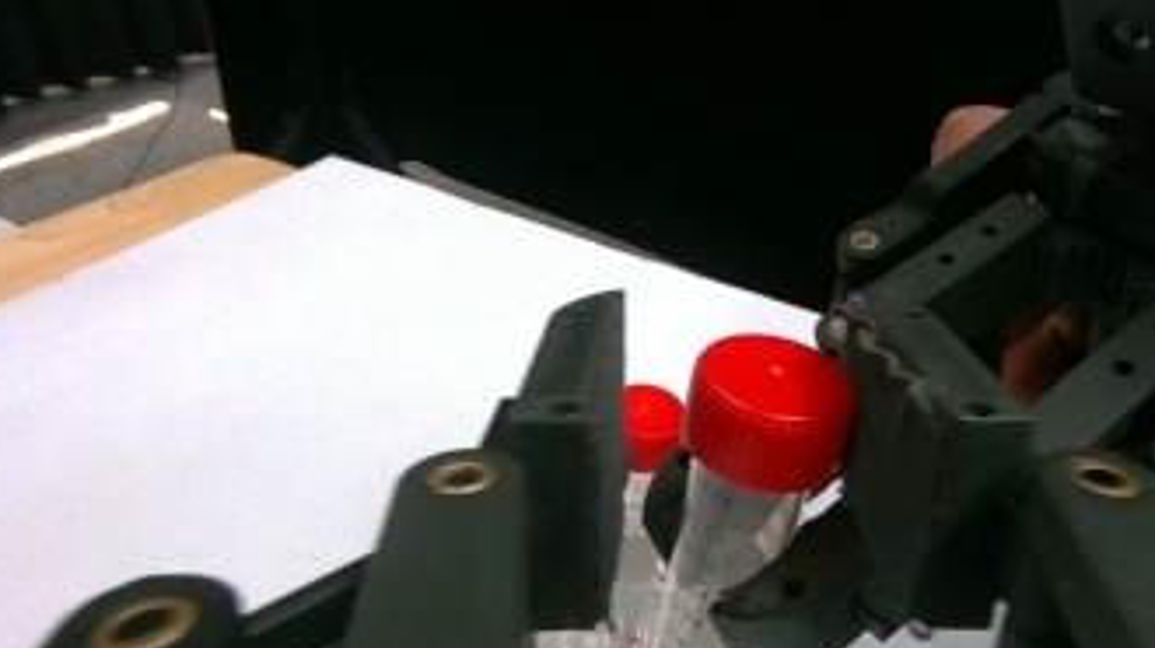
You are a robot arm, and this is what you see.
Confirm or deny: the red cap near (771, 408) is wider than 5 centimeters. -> no
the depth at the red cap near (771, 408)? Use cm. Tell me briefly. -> Somewhere near 9.1 centimeters.
